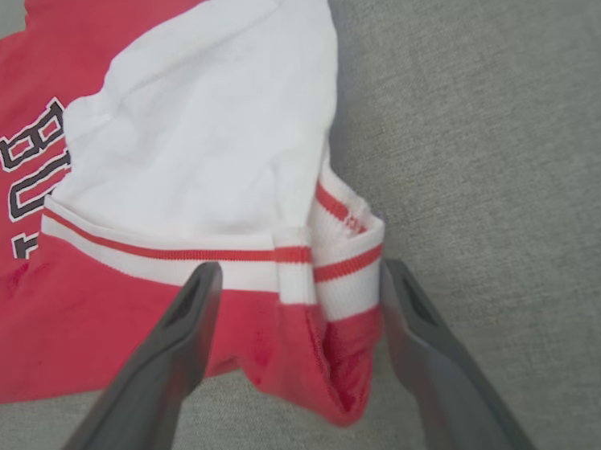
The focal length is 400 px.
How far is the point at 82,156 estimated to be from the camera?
169 mm

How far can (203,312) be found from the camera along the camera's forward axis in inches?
3.40

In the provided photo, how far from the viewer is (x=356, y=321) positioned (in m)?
0.107

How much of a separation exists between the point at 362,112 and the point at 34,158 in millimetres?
173

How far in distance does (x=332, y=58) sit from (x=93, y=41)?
0.139m

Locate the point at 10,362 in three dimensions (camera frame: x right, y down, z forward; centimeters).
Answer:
(-13.0, 6.2, 17.1)

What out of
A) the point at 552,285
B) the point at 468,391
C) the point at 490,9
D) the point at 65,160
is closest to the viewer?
the point at 468,391

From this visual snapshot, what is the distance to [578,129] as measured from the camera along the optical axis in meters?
0.106

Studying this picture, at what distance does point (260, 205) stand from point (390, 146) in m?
0.045

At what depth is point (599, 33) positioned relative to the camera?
110mm

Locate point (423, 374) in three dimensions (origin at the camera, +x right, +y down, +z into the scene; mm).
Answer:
(24, 29, 76)

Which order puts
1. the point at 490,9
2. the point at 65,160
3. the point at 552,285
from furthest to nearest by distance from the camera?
1. the point at 65,160
2. the point at 490,9
3. the point at 552,285

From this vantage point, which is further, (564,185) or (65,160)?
(65,160)

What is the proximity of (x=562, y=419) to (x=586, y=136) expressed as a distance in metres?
0.073

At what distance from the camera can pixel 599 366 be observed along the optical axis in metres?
0.094

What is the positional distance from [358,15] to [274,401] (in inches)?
5.38

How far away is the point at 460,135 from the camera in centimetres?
11.9

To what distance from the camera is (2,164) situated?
8.46 inches

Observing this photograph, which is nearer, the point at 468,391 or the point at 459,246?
the point at 468,391

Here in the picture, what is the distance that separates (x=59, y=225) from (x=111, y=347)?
57 mm

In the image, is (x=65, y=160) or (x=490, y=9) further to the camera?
(x=65, y=160)

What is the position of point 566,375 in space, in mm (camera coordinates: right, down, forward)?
(66, 37, 96)

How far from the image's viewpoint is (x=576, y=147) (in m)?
0.105
